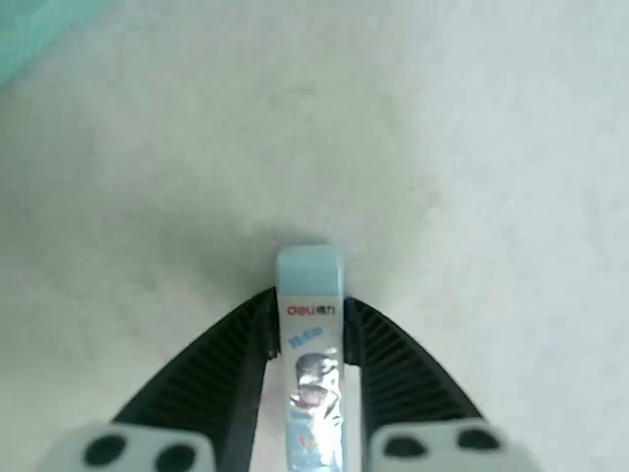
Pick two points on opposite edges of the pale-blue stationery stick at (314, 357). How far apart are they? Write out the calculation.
Actual size ≈ 1.7 cm
Edges: (282, 358), (342, 357)
Apparent size = √((342 − 282)² + (358 − 357)²) = 60 px
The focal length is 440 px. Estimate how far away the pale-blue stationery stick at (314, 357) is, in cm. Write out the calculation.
Depth = focal length × actual size / apparent size = 440 × 1.7 / 60 = 12.5 cm
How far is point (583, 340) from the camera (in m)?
0.148
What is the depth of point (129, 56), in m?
0.125
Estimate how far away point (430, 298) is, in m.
0.142
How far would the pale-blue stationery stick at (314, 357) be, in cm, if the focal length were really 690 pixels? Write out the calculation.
Depth = focal length × actual size / apparent size = 690 × 1.7 / 60 = 19.6 cm
